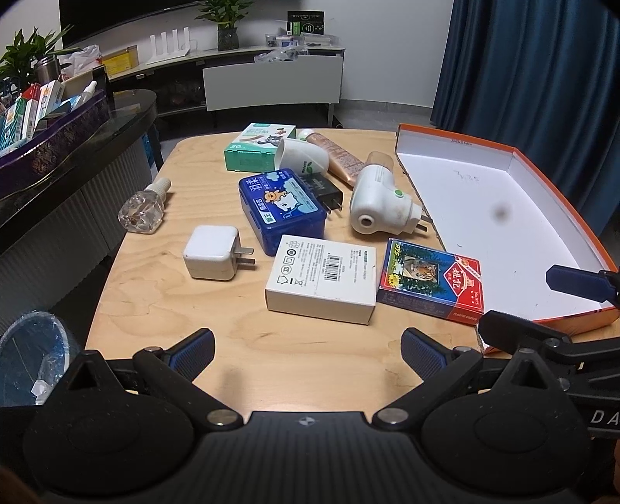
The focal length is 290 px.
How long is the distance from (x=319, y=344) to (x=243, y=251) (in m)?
0.098

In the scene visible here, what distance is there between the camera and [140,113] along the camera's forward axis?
407 mm

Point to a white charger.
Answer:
[212,258]

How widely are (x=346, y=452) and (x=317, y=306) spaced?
15.3 centimetres

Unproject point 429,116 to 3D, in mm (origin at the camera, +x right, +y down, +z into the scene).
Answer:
(838, -1027, 1678)

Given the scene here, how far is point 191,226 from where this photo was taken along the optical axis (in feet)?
0.929

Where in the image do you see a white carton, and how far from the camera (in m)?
(324, 279), 0.200 m

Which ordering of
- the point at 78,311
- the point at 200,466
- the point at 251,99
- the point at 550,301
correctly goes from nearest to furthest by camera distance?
1. the point at 200,466
2. the point at 550,301
3. the point at 78,311
4. the point at 251,99

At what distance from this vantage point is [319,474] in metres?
0.043

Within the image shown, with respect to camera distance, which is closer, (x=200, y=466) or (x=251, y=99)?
(x=200, y=466)

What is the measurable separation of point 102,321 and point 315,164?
0.883 ft

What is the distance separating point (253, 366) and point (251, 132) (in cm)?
32.2

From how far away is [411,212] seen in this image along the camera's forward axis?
0.249 m

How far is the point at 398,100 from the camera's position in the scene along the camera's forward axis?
1.615 meters

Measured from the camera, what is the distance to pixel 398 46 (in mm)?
1309

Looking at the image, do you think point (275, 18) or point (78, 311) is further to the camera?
point (275, 18)

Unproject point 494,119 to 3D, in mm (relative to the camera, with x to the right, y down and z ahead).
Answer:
(986, -770, 1153)

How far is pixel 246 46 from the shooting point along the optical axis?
1132 mm

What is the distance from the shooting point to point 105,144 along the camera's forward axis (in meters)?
0.323

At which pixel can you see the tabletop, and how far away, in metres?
(163, 310), 0.214 metres

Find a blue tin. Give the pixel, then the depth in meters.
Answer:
(282,211), 0.243 meters
